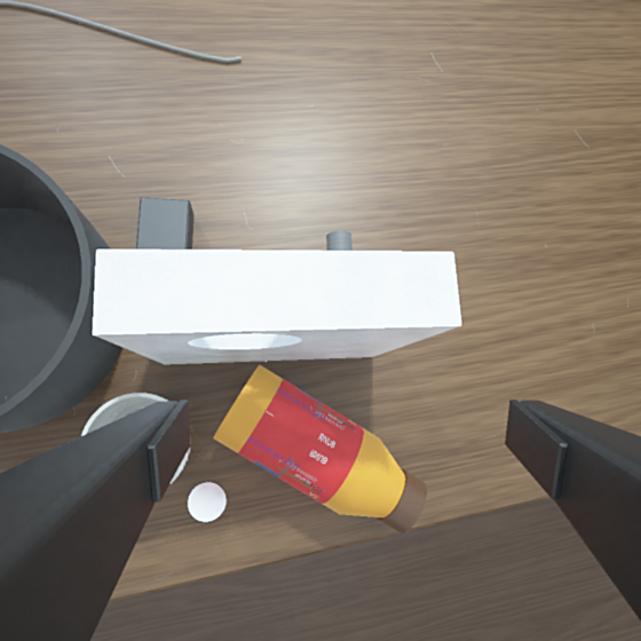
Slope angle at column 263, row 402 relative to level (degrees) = 17
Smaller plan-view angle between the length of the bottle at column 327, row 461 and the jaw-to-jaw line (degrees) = 31
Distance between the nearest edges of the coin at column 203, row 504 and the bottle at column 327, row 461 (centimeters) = 2.7
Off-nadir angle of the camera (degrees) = 14
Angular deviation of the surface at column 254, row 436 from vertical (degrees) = 63
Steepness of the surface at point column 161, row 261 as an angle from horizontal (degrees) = 0
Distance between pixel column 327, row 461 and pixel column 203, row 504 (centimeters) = 8.2
